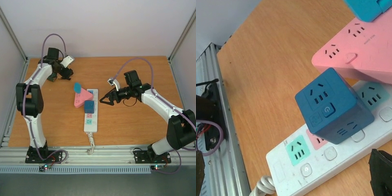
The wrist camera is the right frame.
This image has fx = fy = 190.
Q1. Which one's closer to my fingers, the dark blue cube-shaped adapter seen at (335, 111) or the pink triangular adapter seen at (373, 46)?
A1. It's the dark blue cube-shaped adapter that's closer.

